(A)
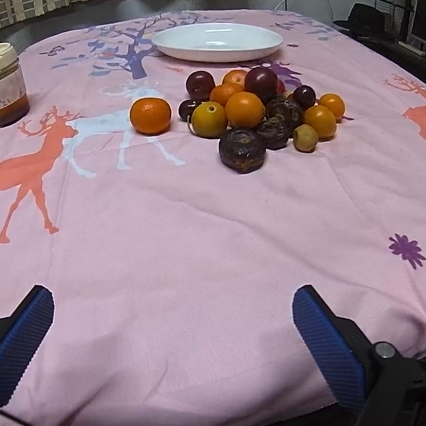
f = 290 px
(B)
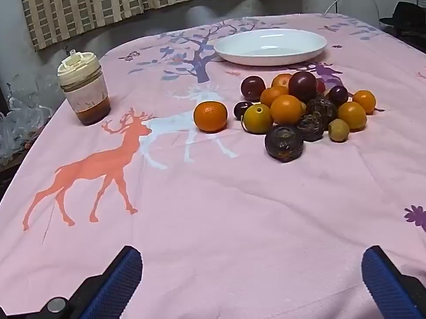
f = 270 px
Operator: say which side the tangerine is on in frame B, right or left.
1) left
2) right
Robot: 2)
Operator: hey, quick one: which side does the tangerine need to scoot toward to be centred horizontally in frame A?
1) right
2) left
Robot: 1)
